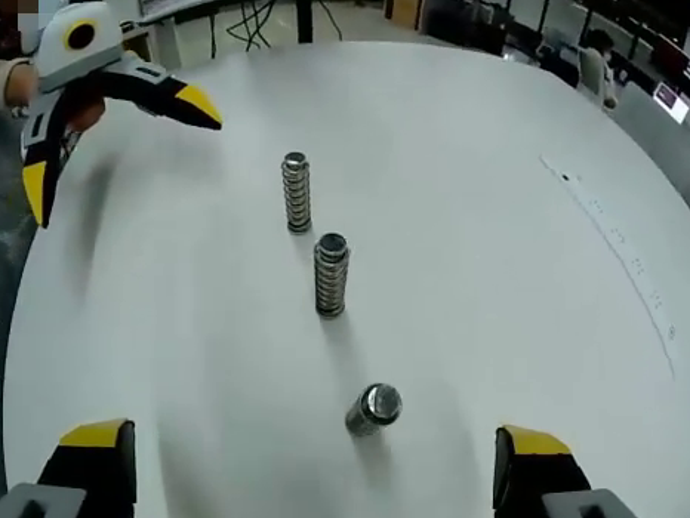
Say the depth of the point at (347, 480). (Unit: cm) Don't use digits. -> Twelve centimetres.
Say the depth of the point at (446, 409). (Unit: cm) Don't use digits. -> Fifteen centimetres.
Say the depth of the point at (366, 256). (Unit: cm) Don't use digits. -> Twenty centimetres.
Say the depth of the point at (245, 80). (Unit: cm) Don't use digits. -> Thirty-eight centimetres.
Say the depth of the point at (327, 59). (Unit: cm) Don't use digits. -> Forty-four centimetres.
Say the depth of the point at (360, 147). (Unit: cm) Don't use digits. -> Twenty-eight centimetres.
